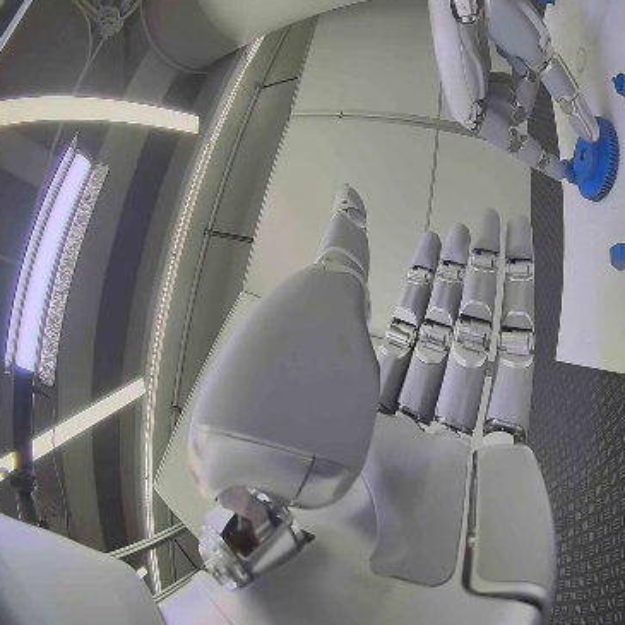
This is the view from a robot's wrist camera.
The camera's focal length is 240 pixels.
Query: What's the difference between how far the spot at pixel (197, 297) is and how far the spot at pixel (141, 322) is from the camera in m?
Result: Around 0.50m deeper.
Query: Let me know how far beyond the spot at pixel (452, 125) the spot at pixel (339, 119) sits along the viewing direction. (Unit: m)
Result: 0.27m farther.
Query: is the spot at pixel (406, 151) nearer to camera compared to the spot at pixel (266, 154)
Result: yes
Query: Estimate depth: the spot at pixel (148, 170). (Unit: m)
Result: It's about 1.59m away.
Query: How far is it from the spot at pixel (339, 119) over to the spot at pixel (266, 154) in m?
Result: I get 0.96m.
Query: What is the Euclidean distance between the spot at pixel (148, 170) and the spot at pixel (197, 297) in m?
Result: Roughly 1.03m in a straight line.
